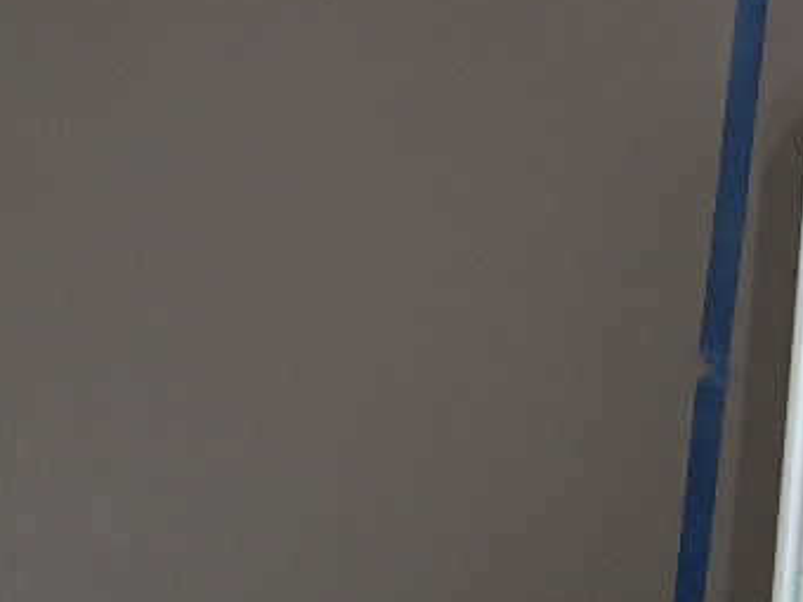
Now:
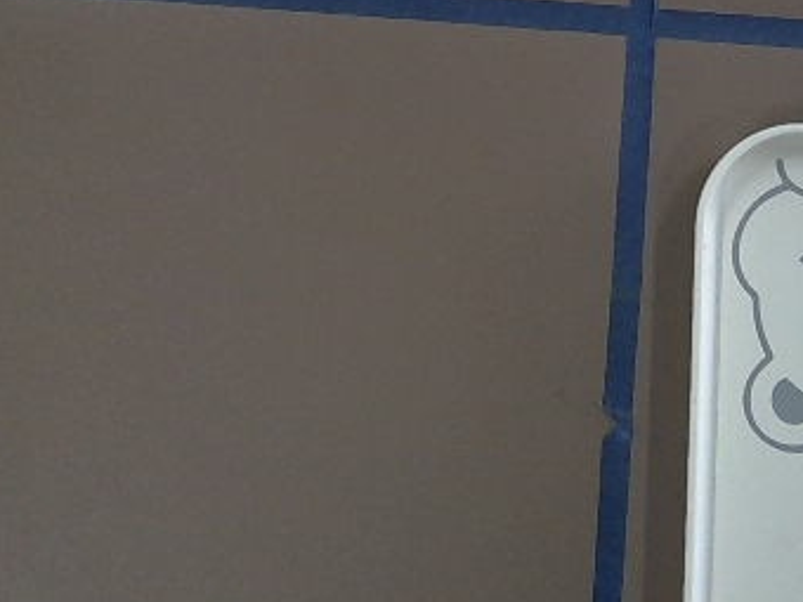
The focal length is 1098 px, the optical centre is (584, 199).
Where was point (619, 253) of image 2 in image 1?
[723, 191]
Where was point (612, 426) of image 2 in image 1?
[708, 370]
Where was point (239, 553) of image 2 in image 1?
[319, 483]
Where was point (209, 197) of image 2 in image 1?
[297, 114]
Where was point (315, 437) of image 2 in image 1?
[400, 368]
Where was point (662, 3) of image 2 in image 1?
out of view
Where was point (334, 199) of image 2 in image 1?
[427, 122]
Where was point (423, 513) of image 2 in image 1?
[509, 451]
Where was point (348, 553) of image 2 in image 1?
[430, 488]
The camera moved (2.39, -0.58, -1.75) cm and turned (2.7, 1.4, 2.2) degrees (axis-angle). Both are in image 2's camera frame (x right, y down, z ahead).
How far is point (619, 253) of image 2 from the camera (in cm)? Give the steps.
Match in image 1: (723, 191)
Lens distortion: small
Corrected for the turn = (723, 191) rotated by (-2.7, -1.4, -2.2) degrees = (696, 238)
Disparity in x = 696 − 619 = 77 px
Pixels from centre = 696 − 584 = 112 px
Depth = (focal length × move right − pixels from centre × move ahead) ÷ disparity = (1098 × 2.39 − 112 × (-1.75)) ÷ 77 = (2624.22 − (-196)) ÷ 77 = 2820.22 ÷ 77 = 36.6 cm
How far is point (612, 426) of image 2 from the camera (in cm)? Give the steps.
Match in image 1: (708, 370)
Lens distortion: small
Corrected for the turn = (708, 370) rotated by (-2.7, -1.4, -2.2) degrees = (689, 418)
Disparity in x = 689 − 612 = 77 px
Pixels from centre = 689 − 584 = 105 px
Depth = (focal length × move right − pixels from centre × move ahead) ÷ disparity = (1098 × 2.39 − 105 × (-1.75)) ÷ 77 = (2624.22 − (-183.75)) ÷ 77 = 2807.97 ÷ 77 = 36.5 cm
